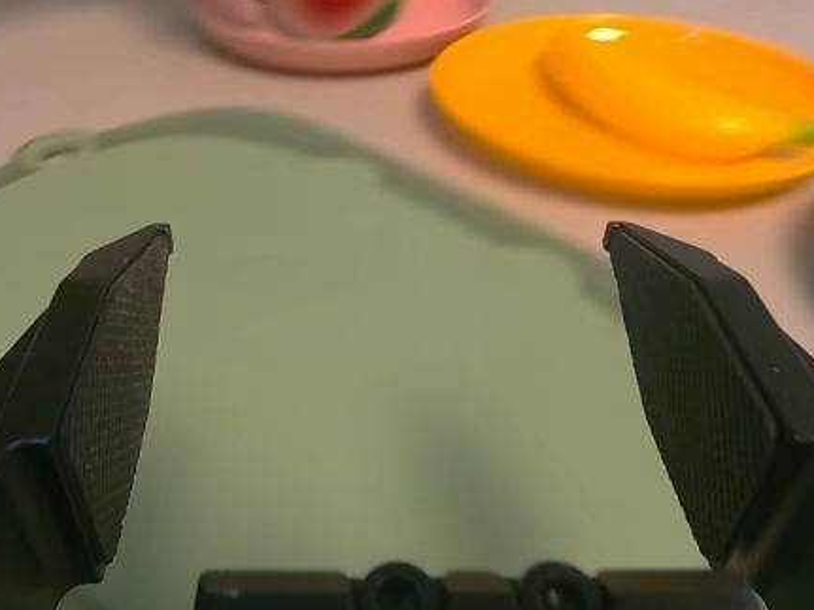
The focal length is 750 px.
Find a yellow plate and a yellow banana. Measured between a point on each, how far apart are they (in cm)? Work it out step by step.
Yellow plate: pixel (486, 82), depth ~ 39.7 cm
Yellow banana: pixel (599, 72), depth ~ 36.9 cm
Difference across the image ~ 5.1 cm
Depth difference = 39.7 - 36.9 = 2.8 cm
Straight-line distance = sqrt(difference across the image**2 + depth difference**2) = sqrt(5.1**2 + 2.8**2) = 5.8 cm
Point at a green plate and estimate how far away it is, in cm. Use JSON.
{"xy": [395, 367], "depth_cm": 23.0}
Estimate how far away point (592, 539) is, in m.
0.177
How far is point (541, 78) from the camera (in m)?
0.412
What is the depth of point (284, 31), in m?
0.474
